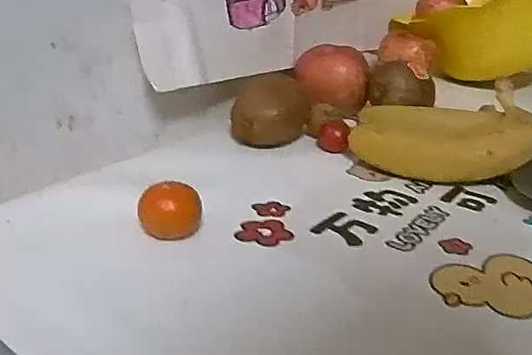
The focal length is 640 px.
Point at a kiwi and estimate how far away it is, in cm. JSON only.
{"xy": [271, 108], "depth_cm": 45.3}
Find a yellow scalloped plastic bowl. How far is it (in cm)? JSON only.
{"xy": [511, 27], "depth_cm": 60.1}
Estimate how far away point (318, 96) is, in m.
0.528
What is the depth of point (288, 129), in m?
0.461
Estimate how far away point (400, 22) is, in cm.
68.5
